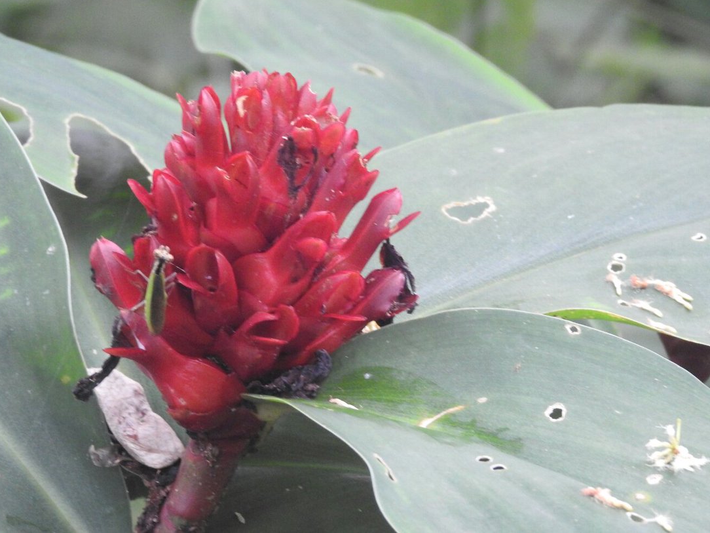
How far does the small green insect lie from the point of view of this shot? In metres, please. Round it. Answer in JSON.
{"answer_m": 0.29}
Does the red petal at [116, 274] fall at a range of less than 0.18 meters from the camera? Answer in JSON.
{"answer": false}
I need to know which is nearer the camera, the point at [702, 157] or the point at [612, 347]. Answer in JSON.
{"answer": "point at [612, 347]"}
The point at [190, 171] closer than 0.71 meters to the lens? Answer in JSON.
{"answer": true}
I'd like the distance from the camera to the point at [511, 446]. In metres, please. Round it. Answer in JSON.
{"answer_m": 0.30}
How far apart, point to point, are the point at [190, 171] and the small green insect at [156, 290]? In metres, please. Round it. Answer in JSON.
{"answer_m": 0.04}
